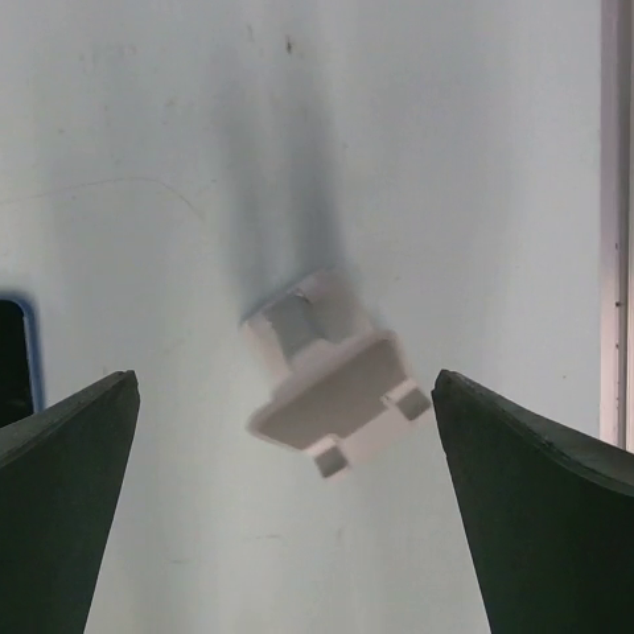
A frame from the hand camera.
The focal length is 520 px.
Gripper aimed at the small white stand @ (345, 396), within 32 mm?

No.

